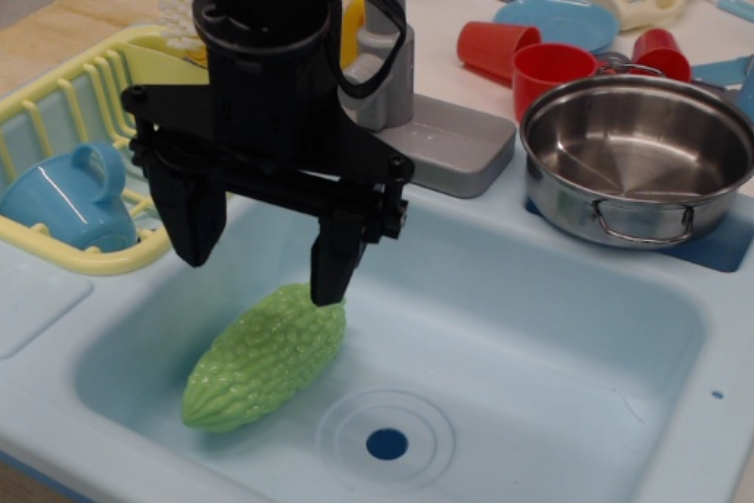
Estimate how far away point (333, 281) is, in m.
0.32
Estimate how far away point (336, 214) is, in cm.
29.6
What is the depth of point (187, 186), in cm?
31.1
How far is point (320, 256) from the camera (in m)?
0.31
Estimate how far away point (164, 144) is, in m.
0.31
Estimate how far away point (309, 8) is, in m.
0.26
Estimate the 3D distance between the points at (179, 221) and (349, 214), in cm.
6.8
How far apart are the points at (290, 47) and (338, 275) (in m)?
0.09
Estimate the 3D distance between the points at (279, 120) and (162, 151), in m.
0.05
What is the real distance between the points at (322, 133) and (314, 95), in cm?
1.3
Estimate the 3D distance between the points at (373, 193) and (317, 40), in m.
0.06
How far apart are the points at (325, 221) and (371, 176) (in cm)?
2.3
